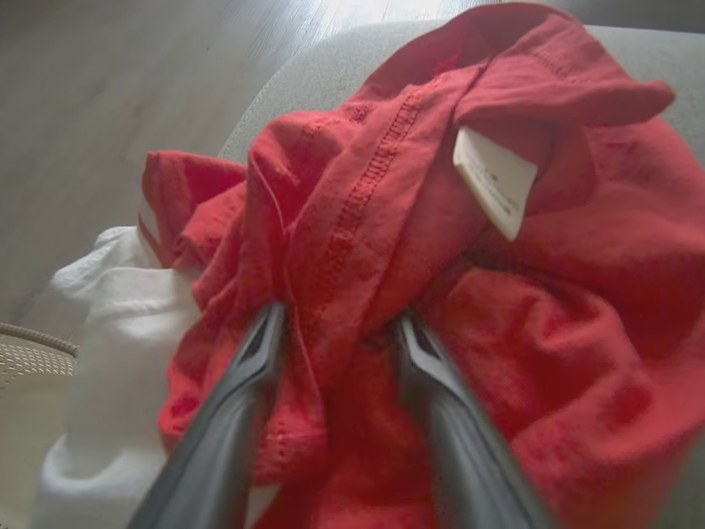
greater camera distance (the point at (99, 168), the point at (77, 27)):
the point at (77, 27)
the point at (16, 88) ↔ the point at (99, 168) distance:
55.6 cm
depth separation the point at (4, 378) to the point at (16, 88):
46.5 cm
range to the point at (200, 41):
93.2 cm
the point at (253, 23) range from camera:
94.4 cm
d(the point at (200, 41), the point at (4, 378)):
90.1 cm
